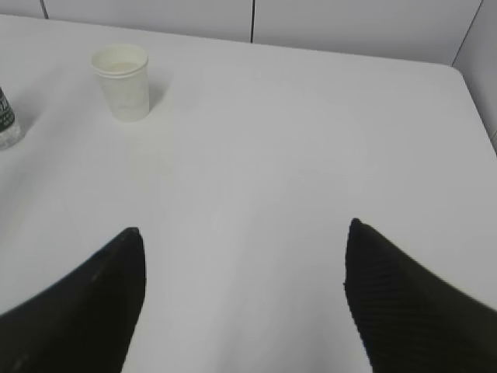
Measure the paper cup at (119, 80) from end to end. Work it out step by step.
Physical span ≈ 9.8 cm
Opposite edges: (118, 43), (122, 120)
Span in pixels = √((122 − 118)² + (120 − 43)²) = 77 px
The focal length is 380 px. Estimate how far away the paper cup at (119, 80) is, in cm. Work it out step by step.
Distance from the camera = focal length × physical span ÷ span in pixels = 380 × 9.8 ÷ 77 = 48.4 cm
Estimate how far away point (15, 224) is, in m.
0.401
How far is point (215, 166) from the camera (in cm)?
47.3
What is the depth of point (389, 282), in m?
0.091
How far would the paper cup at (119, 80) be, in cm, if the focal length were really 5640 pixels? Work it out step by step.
Distance from the camera = focal length × physical span ÷ span in pixels = 5640 × 9.8 ÷ 77 = 717.8 cm
